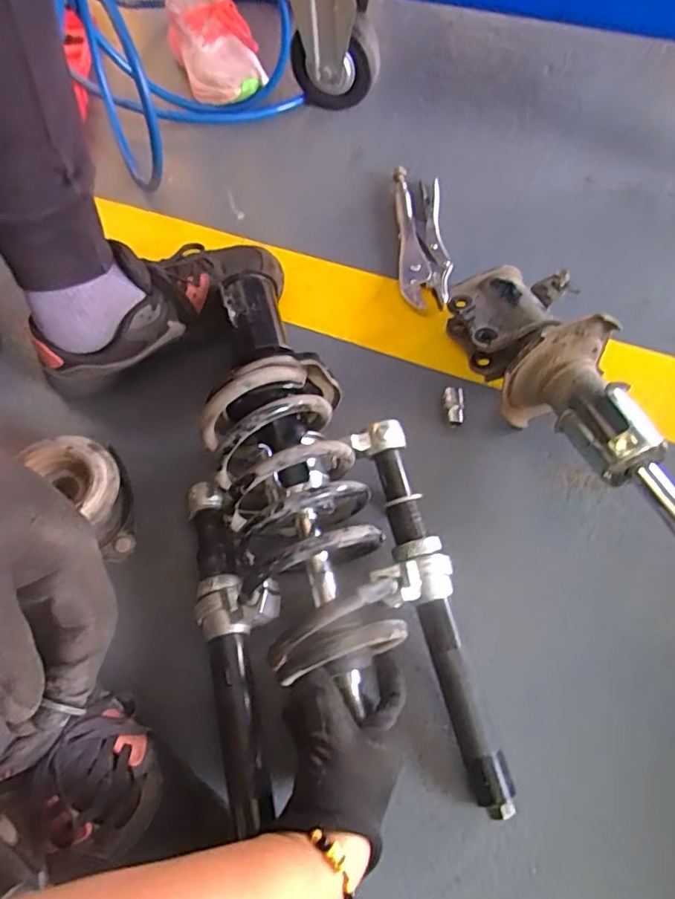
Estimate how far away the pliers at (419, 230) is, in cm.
69.8
